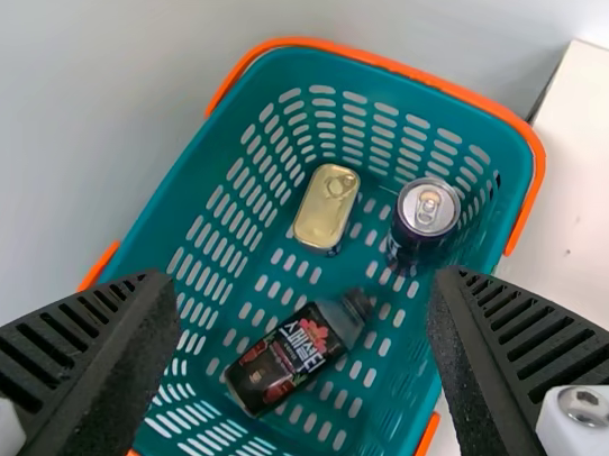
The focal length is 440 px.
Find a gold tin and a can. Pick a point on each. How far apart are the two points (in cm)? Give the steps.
Gold tin: at (319, 224), depth ≈ 49.2 cm
Can: at (427, 212), depth ≈ 38.1 cm
Difference in the image plane ≈ 9.7 cm
Depth difference = 49.2 - 38.1 = 11.1 cm
Distance = √(difference in the image plane² + depth difference²) = √(9.7² + 11.1²) = 14.7 cm
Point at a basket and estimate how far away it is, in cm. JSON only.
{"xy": [305, 103], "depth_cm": 45.9}
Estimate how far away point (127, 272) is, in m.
0.337
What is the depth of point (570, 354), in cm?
8.2
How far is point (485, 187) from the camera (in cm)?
42.3
